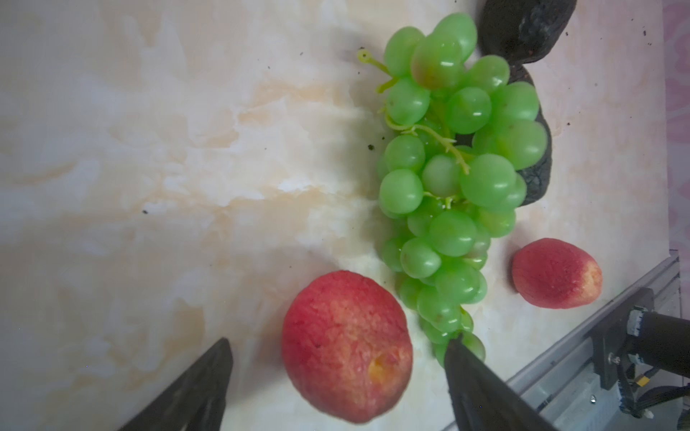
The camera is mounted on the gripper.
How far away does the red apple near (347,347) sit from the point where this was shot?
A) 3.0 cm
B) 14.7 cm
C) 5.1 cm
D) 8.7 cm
D) 8.7 cm
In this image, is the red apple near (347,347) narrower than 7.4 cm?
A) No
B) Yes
B) Yes
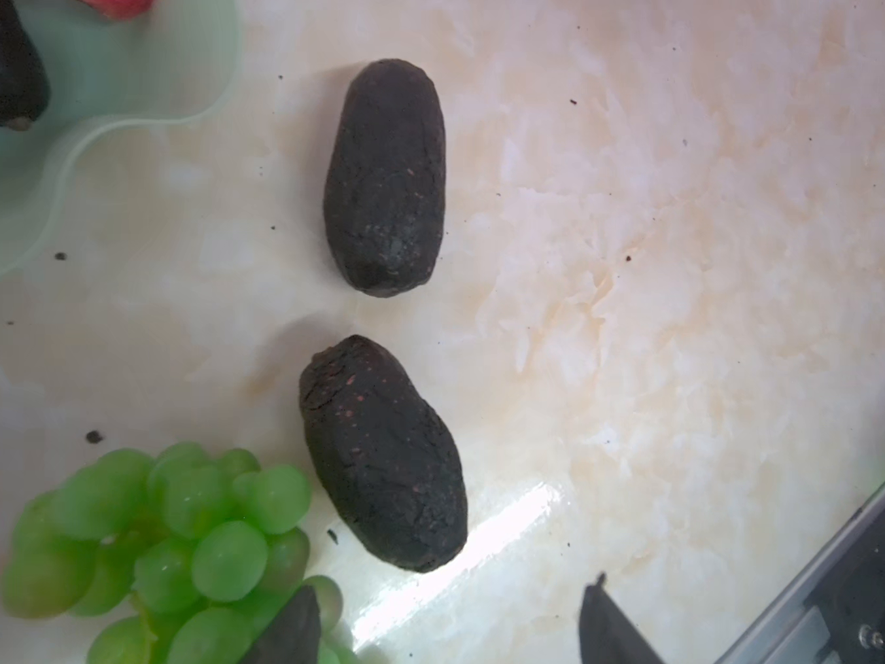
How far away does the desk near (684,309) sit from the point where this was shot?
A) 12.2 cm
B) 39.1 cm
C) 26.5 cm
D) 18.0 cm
C) 26.5 cm
